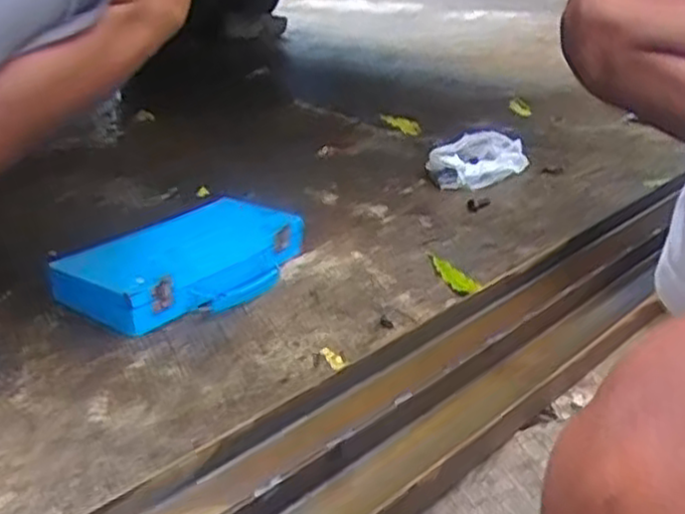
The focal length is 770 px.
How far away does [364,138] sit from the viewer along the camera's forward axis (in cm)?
154.3

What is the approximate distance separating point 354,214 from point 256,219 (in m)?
0.223

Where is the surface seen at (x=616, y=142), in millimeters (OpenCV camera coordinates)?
(539, -225, 1502)

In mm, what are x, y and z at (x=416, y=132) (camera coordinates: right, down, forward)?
(152, -257, 1585)

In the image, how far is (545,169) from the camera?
1404mm

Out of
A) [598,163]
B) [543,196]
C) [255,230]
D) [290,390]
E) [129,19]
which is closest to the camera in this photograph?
[129,19]

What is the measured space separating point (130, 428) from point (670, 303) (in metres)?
0.499

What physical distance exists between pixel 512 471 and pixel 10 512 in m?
0.421

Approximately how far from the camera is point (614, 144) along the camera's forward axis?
1.501m

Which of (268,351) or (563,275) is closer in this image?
(268,351)

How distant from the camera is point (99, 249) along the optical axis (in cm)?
89.2

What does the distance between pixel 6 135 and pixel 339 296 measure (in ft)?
1.407

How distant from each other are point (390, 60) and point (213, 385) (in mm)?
2318

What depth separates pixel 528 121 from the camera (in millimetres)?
1764

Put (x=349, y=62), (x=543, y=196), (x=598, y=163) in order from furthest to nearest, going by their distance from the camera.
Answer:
1. (x=349, y=62)
2. (x=598, y=163)
3. (x=543, y=196)

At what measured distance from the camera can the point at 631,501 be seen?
17.7 cm

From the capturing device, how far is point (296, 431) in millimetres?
699

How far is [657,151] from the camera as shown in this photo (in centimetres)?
145.3

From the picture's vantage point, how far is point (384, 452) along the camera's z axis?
2.232ft

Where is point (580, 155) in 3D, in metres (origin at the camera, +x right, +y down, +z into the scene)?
(0.462, -0.197, 1.485)

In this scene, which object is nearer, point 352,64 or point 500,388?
point 500,388

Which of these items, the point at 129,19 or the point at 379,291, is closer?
the point at 129,19

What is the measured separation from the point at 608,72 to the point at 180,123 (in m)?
1.070
